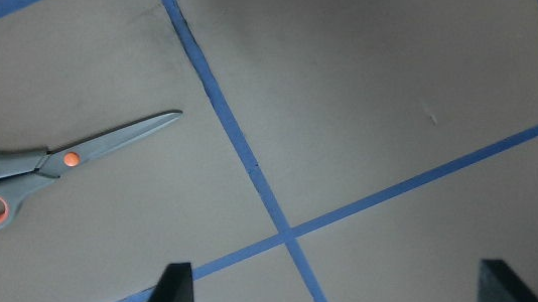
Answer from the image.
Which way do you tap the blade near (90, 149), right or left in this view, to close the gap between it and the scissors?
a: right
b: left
b
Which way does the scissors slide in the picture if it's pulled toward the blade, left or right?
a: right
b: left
a
